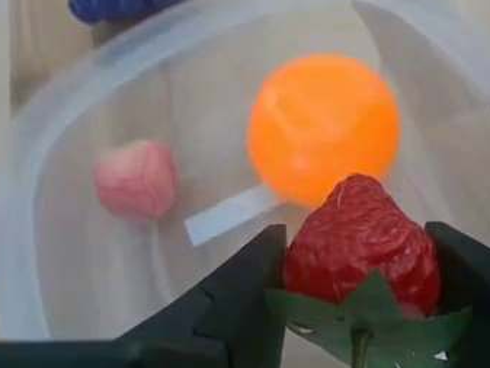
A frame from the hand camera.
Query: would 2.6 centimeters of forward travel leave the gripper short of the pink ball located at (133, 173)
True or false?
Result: true
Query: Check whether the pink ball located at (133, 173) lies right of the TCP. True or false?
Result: false
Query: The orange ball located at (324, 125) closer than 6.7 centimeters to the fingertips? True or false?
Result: true
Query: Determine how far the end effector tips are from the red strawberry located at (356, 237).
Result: roughly 22 millimeters
